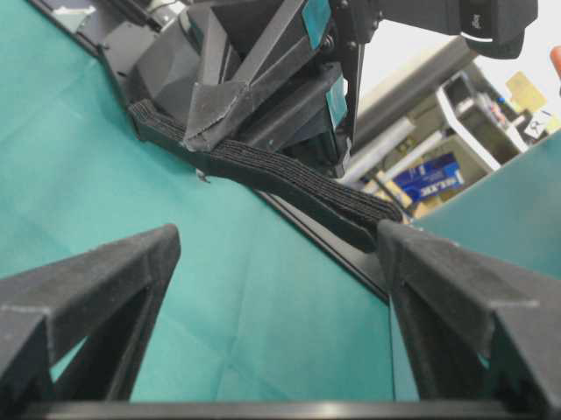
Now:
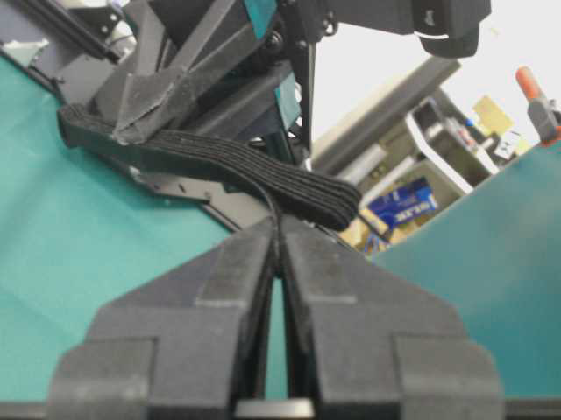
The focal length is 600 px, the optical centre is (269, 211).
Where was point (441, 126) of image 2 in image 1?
[472, 101]
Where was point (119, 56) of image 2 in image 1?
[160, 24]
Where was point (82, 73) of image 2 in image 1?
[126, 40]
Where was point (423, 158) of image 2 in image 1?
[452, 133]
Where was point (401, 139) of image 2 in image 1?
[431, 113]
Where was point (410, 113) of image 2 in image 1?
[441, 87]
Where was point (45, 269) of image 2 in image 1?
[91, 227]
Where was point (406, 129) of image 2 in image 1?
[436, 103]
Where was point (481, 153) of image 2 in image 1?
[511, 131]
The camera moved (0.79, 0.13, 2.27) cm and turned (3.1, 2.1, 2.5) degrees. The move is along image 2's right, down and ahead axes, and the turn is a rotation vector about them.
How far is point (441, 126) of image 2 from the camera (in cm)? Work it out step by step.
Match in image 1: (472, 101)
Lens distortion: small
With the camera's turn undone = (472, 101) rotated by (-3.1, -2.1, -2.5) degrees = (442, 127)
Parallax in x = 442 - 441 = 1 px, too small to triangulate
Depth by eye ~ 160.5 cm
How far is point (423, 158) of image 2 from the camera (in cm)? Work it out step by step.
Match in image 1: (452, 133)
Lens distortion: small
With the camera's turn undone = (452, 133) rotated by (-3.1, -2.1, -2.5) degrees = (424, 159)
Parallax in x = 424 - 423 = 1 px, too small to triangulate
Depth by eye ~ 161.8 cm
